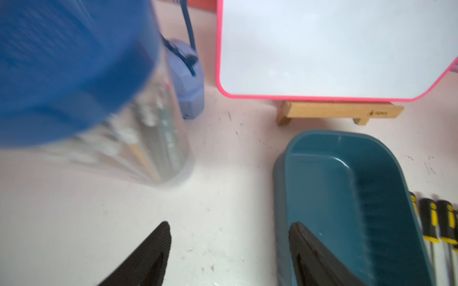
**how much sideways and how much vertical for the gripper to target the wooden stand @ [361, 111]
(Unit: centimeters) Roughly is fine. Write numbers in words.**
Twenty centimetres right, two centimetres up.

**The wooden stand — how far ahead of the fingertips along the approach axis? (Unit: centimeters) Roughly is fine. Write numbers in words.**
Seventeen centimetres.

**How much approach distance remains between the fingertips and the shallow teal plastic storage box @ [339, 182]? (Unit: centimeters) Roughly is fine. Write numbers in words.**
Fourteen centimetres.

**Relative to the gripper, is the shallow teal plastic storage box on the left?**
No.

